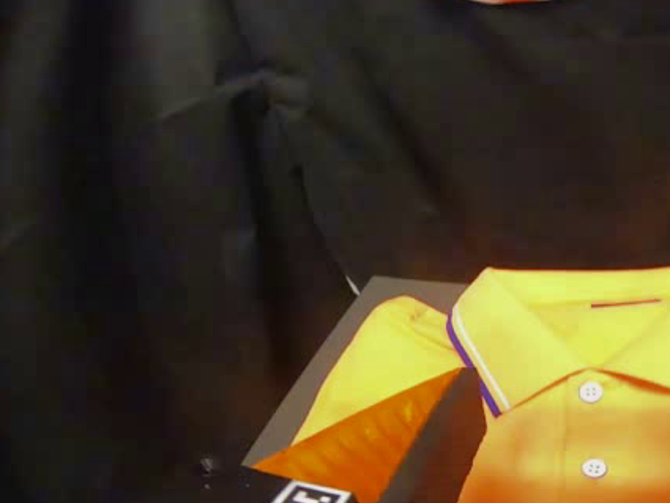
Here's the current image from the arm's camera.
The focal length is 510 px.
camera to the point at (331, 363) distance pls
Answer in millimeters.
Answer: 318 millimeters
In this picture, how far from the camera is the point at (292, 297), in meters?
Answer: 0.802 meters
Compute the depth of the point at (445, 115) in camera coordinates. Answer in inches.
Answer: 27.0 inches
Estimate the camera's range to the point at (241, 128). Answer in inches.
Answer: 27.4 inches
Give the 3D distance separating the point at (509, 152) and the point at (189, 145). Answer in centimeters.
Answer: 45.3 centimeters
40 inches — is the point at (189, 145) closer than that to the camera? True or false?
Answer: True
